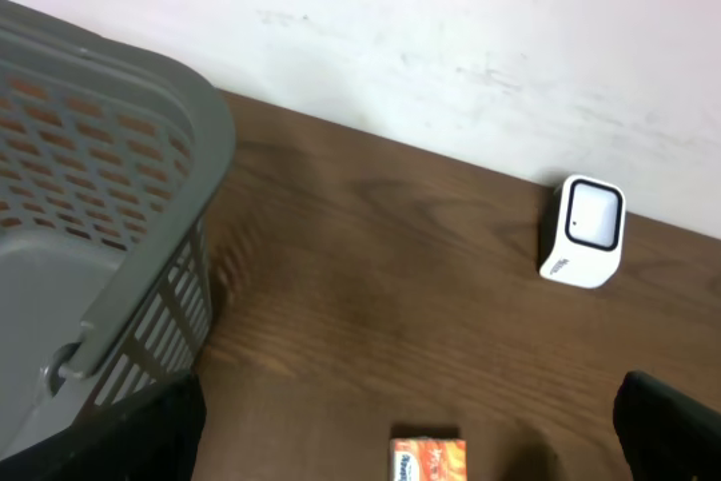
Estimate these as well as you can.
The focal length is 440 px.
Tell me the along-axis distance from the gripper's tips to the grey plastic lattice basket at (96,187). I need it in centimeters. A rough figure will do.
About 27 cm.
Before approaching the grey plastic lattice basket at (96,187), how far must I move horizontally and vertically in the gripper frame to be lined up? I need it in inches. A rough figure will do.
Move the gripper 10 in left and 2 in down.
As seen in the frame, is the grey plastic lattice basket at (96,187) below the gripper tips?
No.
